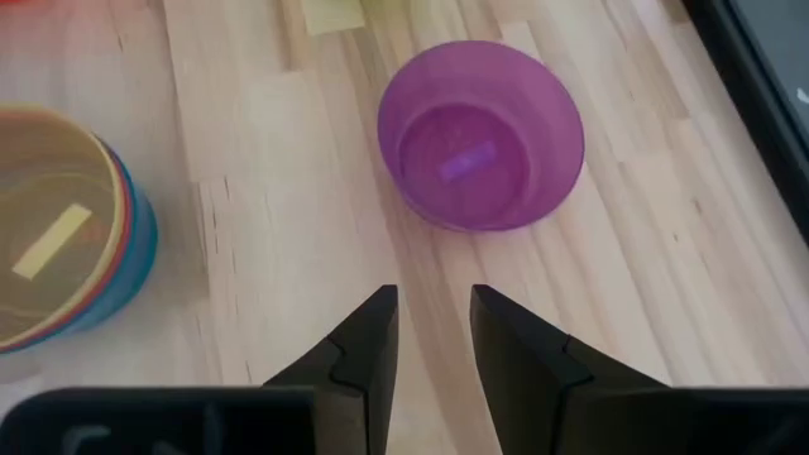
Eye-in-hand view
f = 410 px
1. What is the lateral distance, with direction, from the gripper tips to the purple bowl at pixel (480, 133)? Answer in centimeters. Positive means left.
-4.3
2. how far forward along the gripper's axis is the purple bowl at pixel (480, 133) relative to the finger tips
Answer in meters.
0.191
